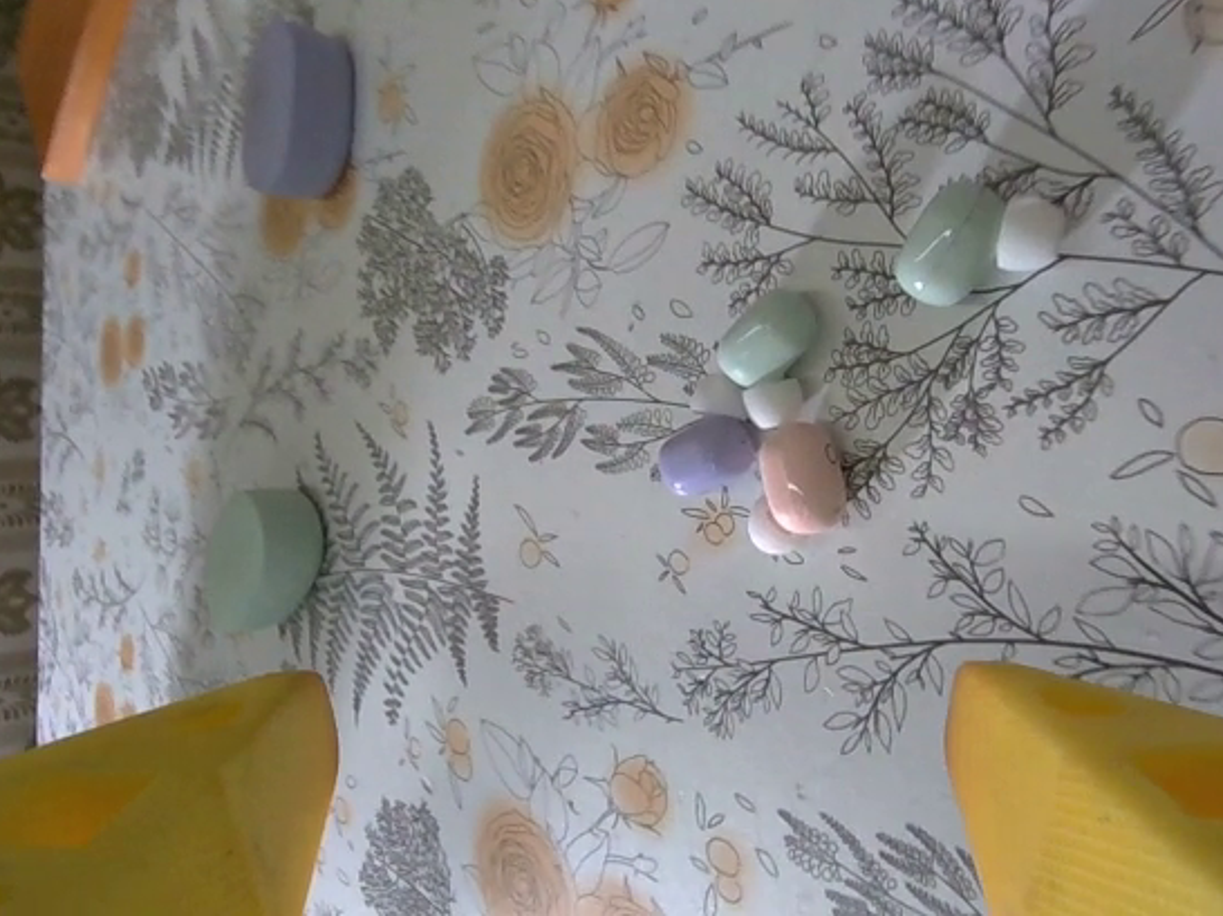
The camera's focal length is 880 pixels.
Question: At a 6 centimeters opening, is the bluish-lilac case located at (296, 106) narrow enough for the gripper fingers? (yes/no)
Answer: yes

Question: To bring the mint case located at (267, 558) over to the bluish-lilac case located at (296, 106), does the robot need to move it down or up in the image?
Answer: up

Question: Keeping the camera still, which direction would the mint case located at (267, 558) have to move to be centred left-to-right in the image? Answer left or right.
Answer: right

